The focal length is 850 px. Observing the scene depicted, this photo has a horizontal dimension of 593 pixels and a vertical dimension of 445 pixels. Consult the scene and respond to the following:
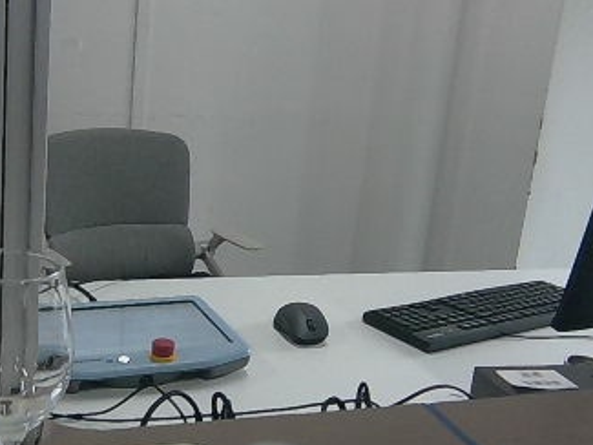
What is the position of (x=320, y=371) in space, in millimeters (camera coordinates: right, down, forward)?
(31, 198, 1135)

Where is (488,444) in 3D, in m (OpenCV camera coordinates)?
(0.167, 0.195, 0.763)

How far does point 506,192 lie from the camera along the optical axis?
8.087ft

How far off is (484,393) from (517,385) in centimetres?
4.0

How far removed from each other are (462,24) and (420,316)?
1491 mm

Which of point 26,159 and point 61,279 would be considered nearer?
point 61,279

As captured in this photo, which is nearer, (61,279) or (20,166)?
(61,279)

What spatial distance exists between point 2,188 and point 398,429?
1.335 feet

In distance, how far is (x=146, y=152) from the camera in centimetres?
231.0

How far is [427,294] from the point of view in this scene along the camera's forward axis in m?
1.522

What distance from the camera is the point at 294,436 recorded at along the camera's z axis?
734mm

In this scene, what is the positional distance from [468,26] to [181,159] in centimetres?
94.3

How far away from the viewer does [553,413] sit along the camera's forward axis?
2.770 ft

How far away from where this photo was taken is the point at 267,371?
111.3 centimetres

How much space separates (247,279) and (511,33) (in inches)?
52.11

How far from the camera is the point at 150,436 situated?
70.4 cm

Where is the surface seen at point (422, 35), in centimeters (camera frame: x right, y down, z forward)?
(39.5, -59.2, 275.2)

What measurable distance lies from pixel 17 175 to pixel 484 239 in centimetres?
208.6

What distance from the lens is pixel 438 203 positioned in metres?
2.700

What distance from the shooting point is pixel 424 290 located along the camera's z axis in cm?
154.6
